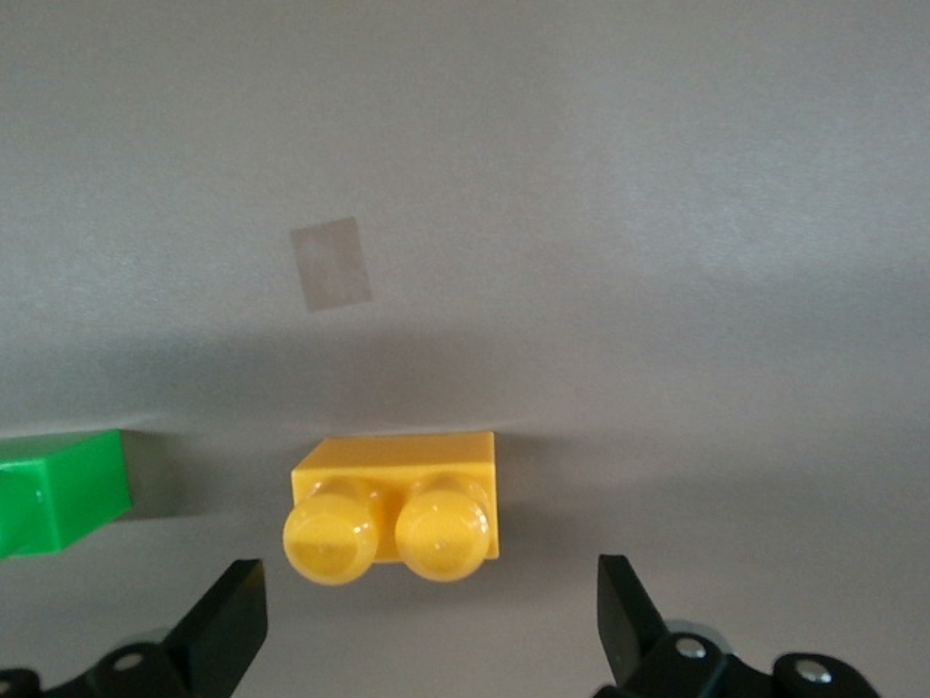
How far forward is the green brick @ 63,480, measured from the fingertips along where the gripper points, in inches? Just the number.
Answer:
0.6
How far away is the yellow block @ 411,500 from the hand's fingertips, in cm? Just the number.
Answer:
2.4
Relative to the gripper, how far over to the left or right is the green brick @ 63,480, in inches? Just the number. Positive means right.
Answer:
-4.7
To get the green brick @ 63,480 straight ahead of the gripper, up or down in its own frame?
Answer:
up
